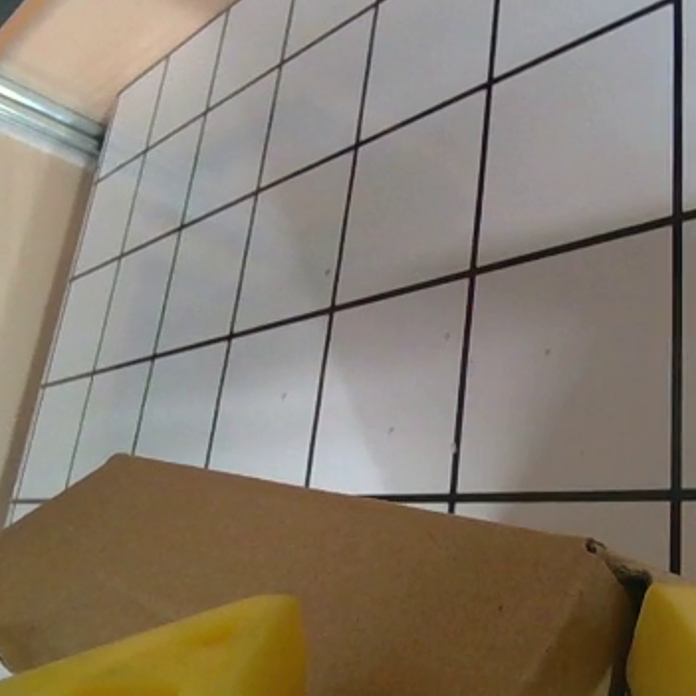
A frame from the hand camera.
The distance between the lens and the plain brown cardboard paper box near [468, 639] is 4 inches.
